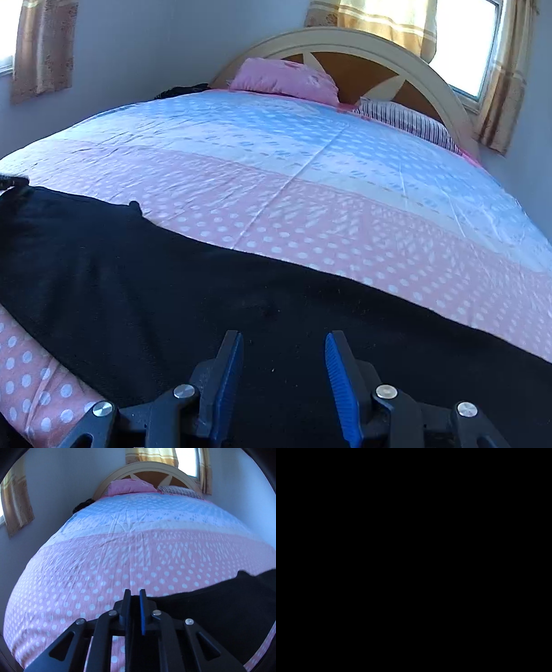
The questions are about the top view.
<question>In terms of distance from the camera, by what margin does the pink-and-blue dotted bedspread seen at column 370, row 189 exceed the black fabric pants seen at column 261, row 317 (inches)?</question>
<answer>10.7in</answer>
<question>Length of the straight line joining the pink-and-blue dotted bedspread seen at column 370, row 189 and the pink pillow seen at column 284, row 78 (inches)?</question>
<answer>44.9in</answer>
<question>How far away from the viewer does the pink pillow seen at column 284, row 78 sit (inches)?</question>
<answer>52.5in</answer>
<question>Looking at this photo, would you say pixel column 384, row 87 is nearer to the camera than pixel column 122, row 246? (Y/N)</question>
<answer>N</answer>
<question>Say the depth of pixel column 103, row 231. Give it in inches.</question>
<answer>9.2in</answer>
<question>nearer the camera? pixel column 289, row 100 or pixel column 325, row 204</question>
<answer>pixel column 325, row 204</answer>
